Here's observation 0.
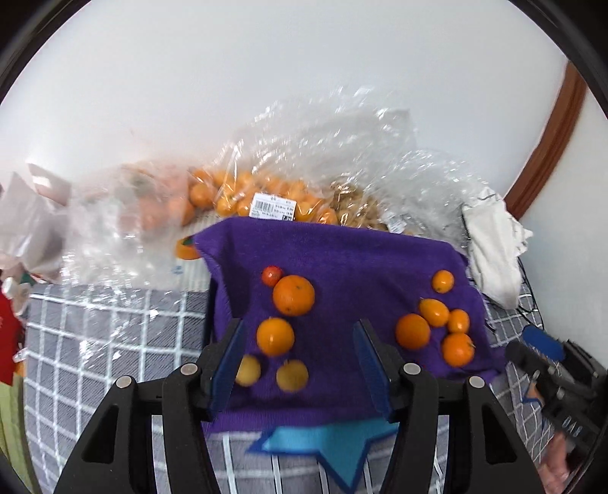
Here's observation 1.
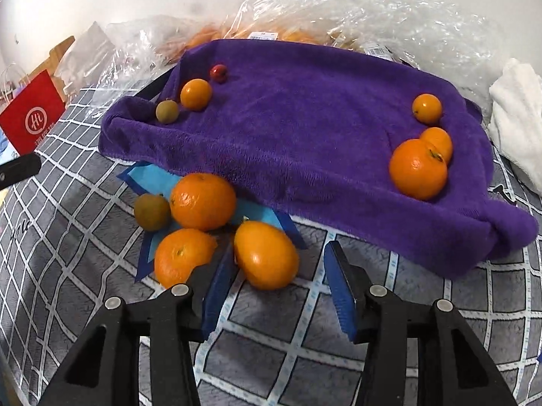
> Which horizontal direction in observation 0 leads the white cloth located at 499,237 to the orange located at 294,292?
left
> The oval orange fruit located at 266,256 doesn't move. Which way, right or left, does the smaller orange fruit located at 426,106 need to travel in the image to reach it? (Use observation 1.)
left
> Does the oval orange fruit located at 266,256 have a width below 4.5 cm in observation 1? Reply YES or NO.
YES
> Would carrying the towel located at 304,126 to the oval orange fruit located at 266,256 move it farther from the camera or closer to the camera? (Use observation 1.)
closer
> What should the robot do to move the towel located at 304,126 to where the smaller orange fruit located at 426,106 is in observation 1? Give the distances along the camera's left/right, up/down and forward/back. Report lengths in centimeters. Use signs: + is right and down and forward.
(+12.2, -2.7, -1.2)
